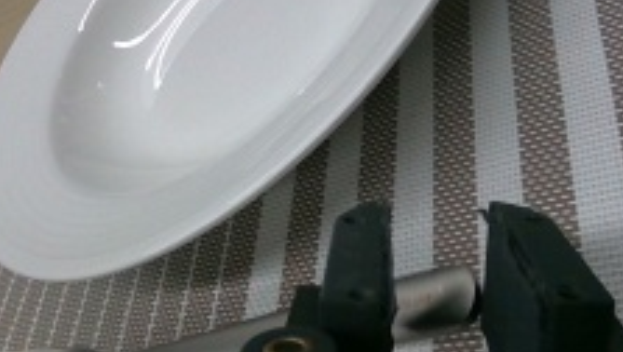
**Question:** Distance of the surface at <146, 233> from the lens, in millimetres? Answer in JSON.
**Answer:** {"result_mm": 157}

**Question:** distance from camera to the surface at <250, 261>, in millimetres? Answer in JSON.
**Answer:** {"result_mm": 177}

**Question:** At what distance from the camera does the surface at <74, 222> appear, in millimetres? Answer in JSON.
**Answer:** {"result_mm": 187}

**Question:** farther from camera: the surface at <314, 205> than the surface at <317, 99>? Answer in JSON.
**Answer:** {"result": true}

**Question:** Compute the depth of the surface at <490, 9> in camera coordinates. Measure in millimetres. Answer in JSON.
**Answer:** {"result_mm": 172}

**Question:** If I'm looking through this camera, how far away is the surface at <219, 51>, in millimetres? Answer in JSON.
**Answer:** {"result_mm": 235}

**Question:** Next, the distance between the surface at <490, 9> and the surface at <219, 51>. Measure in millimetres. Answer in JSON.
**Answer:** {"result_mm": 106}

